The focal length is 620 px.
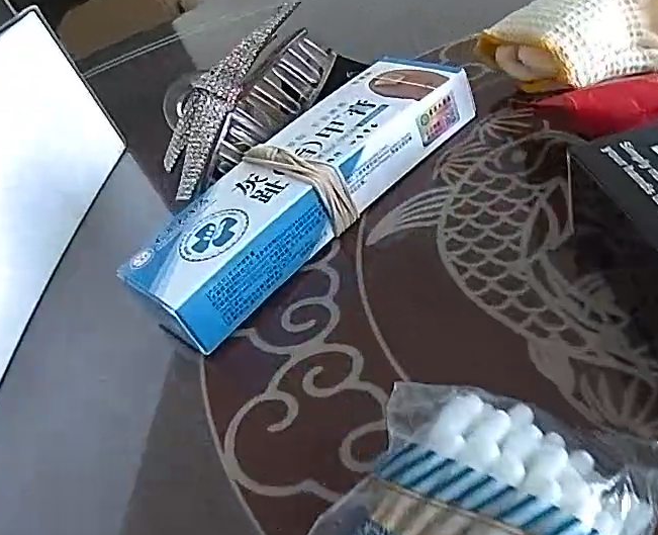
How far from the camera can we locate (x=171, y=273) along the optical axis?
184 mm

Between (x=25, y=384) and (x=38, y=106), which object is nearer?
(x=25, y=384)

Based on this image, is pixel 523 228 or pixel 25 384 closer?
pixel 523 228

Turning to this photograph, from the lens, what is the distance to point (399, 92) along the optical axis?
22.1 centimetres

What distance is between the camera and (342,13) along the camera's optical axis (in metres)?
0.380

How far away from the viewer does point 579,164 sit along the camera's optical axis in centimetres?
15.4

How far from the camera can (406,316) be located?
0.174m

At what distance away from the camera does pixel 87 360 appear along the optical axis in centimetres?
21.4

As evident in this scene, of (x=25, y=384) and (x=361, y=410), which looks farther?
(x=25, y=384)

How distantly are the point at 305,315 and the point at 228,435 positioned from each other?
4.4cm

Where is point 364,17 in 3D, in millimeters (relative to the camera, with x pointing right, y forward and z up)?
(20, 360, 155)

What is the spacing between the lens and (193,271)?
18.1 centimetres

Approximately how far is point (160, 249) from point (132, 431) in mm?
58

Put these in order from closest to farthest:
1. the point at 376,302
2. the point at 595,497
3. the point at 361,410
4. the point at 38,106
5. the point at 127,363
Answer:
the point at 595,497, the point at 361,410, the point at 376,302, the point at 127,363, the point at 38,106

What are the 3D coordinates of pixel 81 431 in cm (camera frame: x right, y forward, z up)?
(-8.2, 18.9, -5.1)

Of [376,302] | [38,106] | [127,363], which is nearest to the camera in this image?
[376,302]

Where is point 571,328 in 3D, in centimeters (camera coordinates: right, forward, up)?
(6.3, 15.3, -1.3)

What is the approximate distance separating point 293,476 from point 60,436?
0.093 m

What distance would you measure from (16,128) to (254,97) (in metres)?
0.118

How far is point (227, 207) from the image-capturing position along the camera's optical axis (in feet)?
0.653

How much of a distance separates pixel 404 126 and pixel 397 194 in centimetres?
2.4

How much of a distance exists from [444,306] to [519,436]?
0.217 feet

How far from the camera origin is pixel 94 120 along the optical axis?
305 millimetres
